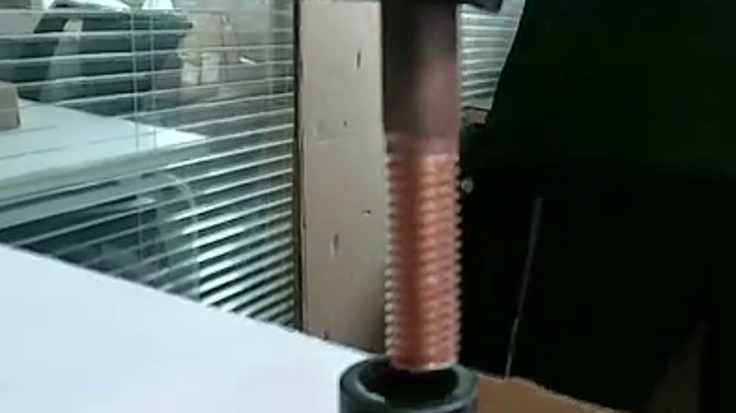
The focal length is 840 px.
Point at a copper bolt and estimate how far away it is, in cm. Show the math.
Location: (421, 90)
Edges: (421, 4), (421, 369)
Size in pixels = 369 - 4 = 365 px
Real size ~ 5.0 cm
Depth = focal length * real size / size in pixels = 840 * 5.0 / 365 = 11.5 cm
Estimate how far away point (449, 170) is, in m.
0.121
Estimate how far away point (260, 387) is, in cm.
54.5
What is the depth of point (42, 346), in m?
0.568
